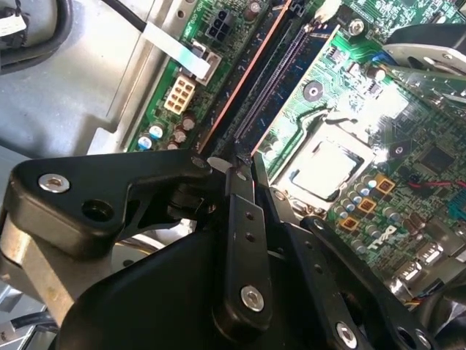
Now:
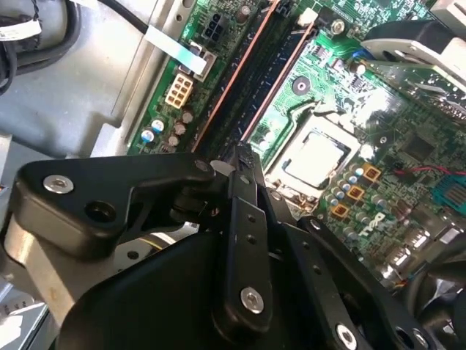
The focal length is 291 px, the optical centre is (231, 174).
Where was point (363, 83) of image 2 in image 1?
[380, 89]
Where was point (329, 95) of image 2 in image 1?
[343, 102]
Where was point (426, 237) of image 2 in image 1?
[439, 252]
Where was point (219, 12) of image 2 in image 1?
[225, 8]
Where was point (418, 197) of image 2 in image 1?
[432, 210]
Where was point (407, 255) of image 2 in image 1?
[418, 270]
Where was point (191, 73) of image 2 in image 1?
[193, 76]
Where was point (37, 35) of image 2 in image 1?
[23, 31]
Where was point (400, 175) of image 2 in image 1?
[415, 188]
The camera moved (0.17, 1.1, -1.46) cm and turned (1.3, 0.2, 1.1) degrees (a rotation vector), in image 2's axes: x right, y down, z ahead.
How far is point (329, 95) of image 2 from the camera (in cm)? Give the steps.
In image 1: (343, 102)
Lens distortion: small
Corrected for the turn = (343, 102) rotated by (-1.3, -0.2, -1.1) degrees = (340, 107)
Parallax in y = 107 − 95 = 12 px
Pixels from centre = 107 − 174 = -67 px
Depth = (focal length × move down − pixels from centre × move ahead) ÷ parallax = (291 × 1.1 − (-67) × (-1.46)) ÷ 12 = (320.1 − 97.82) ÷ 12 = 222.28 ÷ 12 = 18.5 cm
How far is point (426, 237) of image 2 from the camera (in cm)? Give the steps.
In image 1: (439, 252)
Lens distortion: small
Corrected for the turn = (439, 252) rotated by (-1.3, -0.2, -1.1) degrees = (440, 255)
Parallax in y = 255 − 237 = 18 px
Pixels from centre = 255 − 174 = 81 px
Depth = (focal length × move down − pixels from centre × move ahead) ÷ parallax = (291 × 1.1 − 81 × (-1.46)) ÷ 18 = (320.1 − (-118.26)) ÷ 18 = 438.36 ÷ 18 = 24.4 cm
